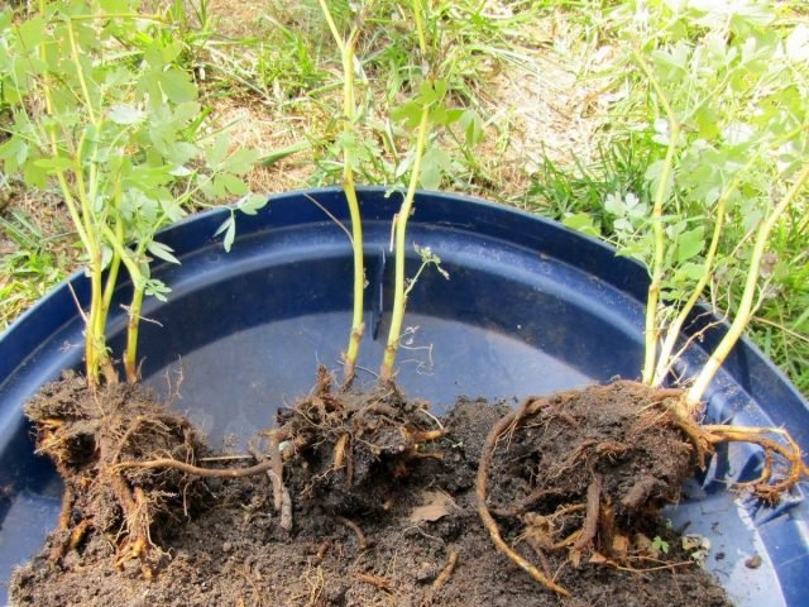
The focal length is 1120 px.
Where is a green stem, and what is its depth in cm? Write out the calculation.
Location: (657, 228)
Opposite edges: (637, 51), (650, 382)
Size in the image = √((650 − 637)² + (382 − 51)²) = 331 px
Real size ≈ 21.0 cm
Distance from the camera = focal length × real size ÷ size in the image = 1120 × 21.0 ÷ 331 = 71.1 cm
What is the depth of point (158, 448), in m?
0.668
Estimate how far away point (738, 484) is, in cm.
69.3
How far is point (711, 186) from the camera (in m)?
0.725
